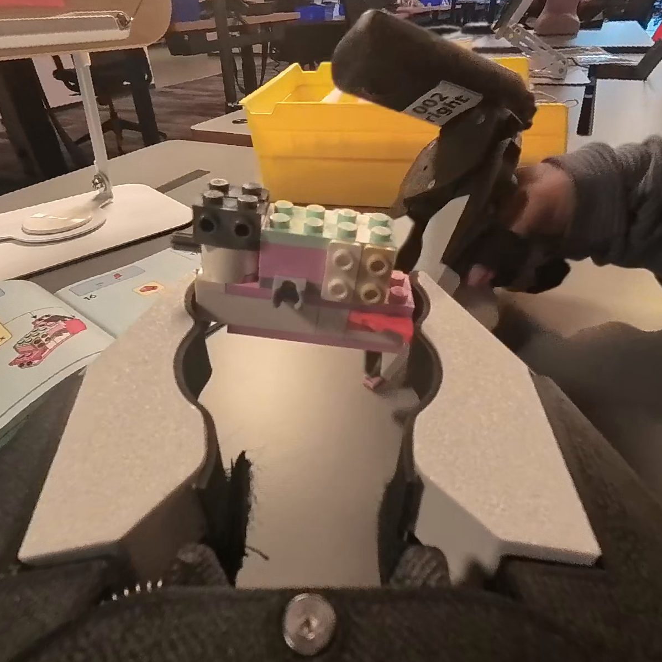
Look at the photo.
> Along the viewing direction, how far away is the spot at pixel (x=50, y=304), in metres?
It's about 0.274 metres away.
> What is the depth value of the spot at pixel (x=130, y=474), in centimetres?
It's about 7.1 centimetres away.
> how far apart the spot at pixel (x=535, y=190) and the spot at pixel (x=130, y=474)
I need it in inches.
It's about 9.7 inches.
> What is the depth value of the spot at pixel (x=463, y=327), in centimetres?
10.7 centimetres or so.
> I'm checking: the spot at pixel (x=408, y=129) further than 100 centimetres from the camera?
Nope.
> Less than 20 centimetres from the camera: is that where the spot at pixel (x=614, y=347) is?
Nope.
